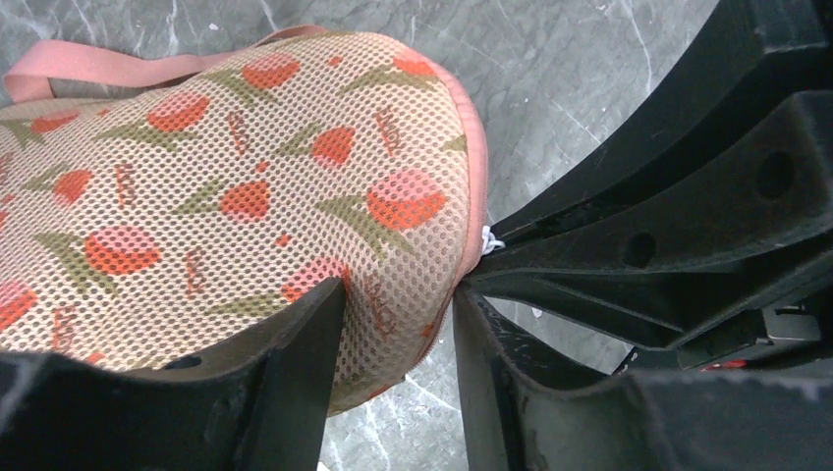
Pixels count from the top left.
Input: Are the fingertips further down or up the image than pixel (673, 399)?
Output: up
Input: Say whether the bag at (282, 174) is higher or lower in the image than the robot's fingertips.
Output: higher
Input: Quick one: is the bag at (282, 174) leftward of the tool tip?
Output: yes
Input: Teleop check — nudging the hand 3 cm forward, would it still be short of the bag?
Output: yes
